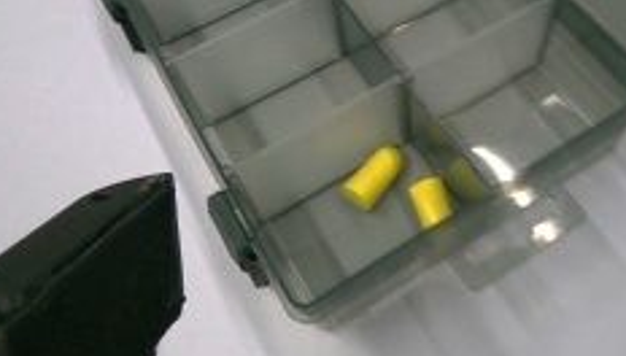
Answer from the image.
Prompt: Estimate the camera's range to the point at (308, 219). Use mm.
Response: Around 214 mm.

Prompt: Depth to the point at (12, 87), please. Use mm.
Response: Around 265 mm.

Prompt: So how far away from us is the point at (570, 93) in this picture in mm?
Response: It's about 216 mm away.

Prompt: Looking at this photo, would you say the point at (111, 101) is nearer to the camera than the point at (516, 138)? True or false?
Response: false

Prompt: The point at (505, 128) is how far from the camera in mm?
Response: 215 mm from the camera.

